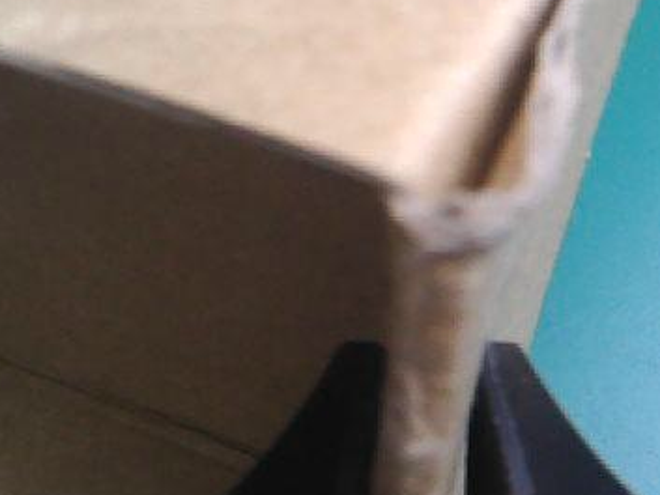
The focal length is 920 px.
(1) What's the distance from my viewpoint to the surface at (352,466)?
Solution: 9.0cm.
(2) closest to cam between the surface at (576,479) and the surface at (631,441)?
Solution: The surface at (576,479).
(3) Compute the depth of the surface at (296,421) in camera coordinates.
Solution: 9.8cm.
